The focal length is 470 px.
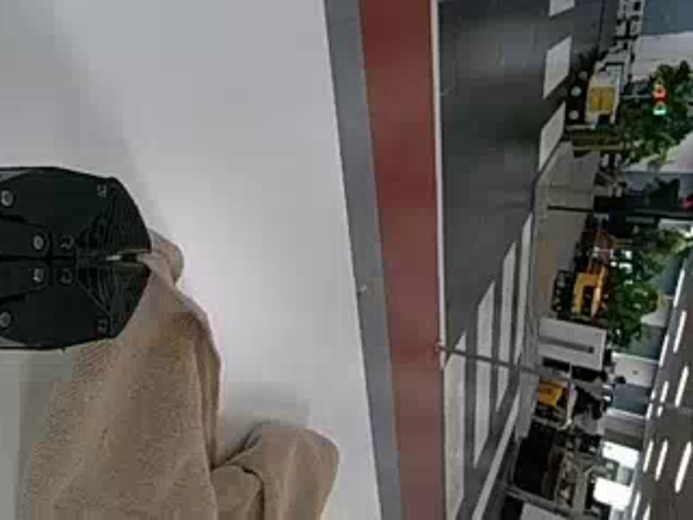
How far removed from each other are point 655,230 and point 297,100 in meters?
14.337

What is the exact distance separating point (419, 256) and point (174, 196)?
109.15 inches

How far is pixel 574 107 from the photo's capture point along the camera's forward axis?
8009 millimetres

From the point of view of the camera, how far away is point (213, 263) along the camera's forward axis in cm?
36.1

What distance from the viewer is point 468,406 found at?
487.7cm

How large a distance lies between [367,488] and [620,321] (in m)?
10.625

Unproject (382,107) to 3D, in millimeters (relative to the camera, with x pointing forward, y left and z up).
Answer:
(2305, -168, 745)

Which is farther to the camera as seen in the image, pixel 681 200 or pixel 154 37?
pixel 681 200

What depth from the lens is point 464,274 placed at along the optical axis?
403.6 centimetres

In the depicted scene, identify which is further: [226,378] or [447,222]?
[447,222]

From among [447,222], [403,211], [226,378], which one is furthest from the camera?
[447,222]

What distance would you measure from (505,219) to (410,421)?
2.663 m

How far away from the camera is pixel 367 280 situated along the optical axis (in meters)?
2.430

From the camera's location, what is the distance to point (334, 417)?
0.569m

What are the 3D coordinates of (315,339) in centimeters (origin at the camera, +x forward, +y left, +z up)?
(50.4, 3.5, -8.5)

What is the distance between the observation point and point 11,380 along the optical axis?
0.233 m

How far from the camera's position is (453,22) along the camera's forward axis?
9.871 ft

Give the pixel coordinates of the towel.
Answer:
[139, 412]
